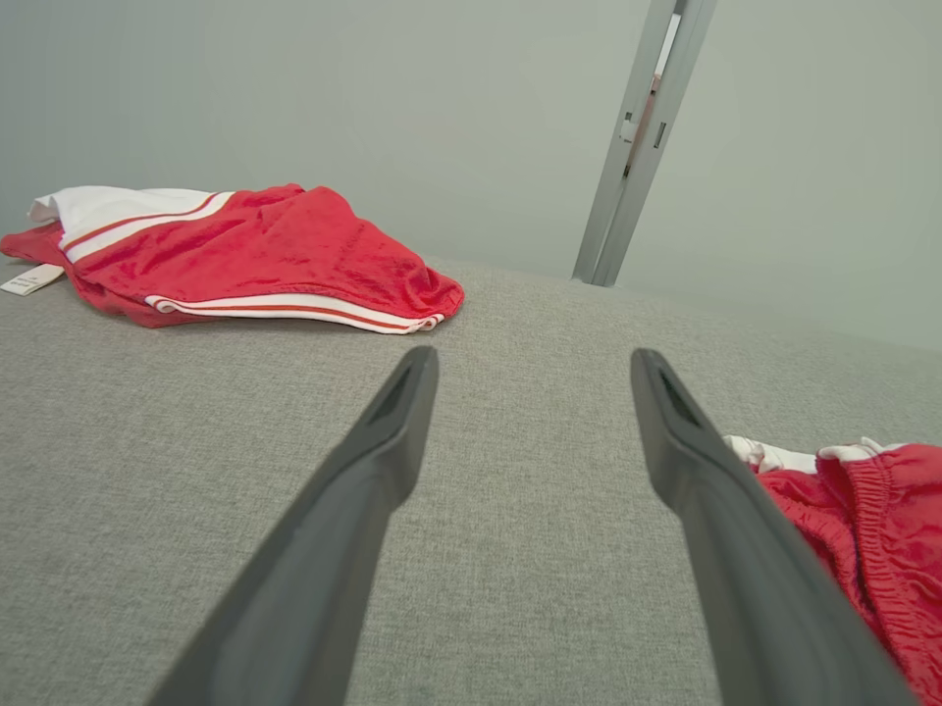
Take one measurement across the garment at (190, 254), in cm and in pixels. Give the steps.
True span ≈ 30.8 cm
Edge pixels: (0, 250), (422, 261)
Span in the image = √((422 − 0)² + (261 − 250)²) = 422 px
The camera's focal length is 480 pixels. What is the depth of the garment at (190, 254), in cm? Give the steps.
Distance = focal length × true span ÷ span in the image = 480 × 30.8 ÷ 422 = 35.0 cm
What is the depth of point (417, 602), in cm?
18.5
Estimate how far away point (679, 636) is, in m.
0.194
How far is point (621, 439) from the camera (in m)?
0.279
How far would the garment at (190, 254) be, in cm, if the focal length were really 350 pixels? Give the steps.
Distance = focal length × true span ÷ span in the image = 350 × 30.8 ÷ 422 = 25.5 cm
